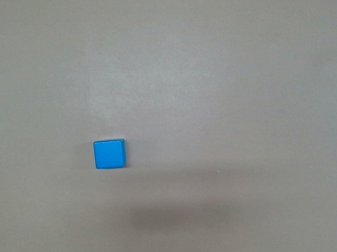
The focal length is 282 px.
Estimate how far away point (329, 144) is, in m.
0.549
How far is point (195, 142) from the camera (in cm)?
54.7
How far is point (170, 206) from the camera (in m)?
0.567
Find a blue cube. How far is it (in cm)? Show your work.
Position in the image: (109, 153)
Edges: (94, 155), (125, 153)
Apparent span = √((125 − 94)² + (155 − 153)²) = 31 px
True span ≈ 5.6 cm
Depth = focal length × true span ÷ apparent span = 282 × 5.6 ÷ 31 = 50.9 cm
